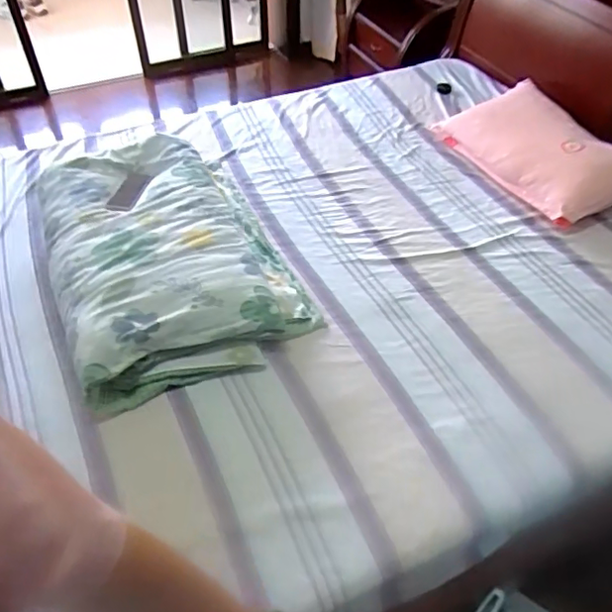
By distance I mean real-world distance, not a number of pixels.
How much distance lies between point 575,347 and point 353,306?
57.0cm

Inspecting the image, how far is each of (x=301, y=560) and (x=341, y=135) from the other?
56.20 inches

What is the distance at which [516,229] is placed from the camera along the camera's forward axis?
165.8 cm

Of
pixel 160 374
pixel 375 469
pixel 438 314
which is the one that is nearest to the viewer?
pixel 375 469

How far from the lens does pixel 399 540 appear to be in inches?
41.33

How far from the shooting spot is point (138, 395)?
1280 millimetres

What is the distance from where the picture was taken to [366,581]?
39.53 inches

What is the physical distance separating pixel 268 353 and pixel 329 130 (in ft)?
3.345

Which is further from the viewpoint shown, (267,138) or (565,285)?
(267,138)

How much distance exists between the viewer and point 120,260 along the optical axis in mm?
1359

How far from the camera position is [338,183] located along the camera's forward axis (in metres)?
1.806

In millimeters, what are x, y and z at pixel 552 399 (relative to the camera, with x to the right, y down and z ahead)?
(559, 213, 1302)

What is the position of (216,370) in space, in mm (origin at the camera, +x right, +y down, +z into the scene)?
(-205, 148, 1311)

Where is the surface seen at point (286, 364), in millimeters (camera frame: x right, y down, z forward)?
(-45, 138, 1342)

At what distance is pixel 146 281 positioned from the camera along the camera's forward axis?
4.289 feet

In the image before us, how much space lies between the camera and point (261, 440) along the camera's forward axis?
3.964 ft

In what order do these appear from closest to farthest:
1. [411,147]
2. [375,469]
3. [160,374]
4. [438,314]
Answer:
[375,469] < [160,374] < [438,314] < [411,147]

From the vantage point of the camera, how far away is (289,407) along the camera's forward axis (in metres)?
1.265

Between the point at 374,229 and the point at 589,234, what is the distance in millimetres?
615

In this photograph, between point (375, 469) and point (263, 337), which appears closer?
point (375, 469)

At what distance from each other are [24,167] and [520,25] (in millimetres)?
1870

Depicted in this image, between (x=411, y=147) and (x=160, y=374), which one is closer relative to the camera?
(x=160, y=374)

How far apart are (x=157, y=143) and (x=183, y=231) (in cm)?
43.7
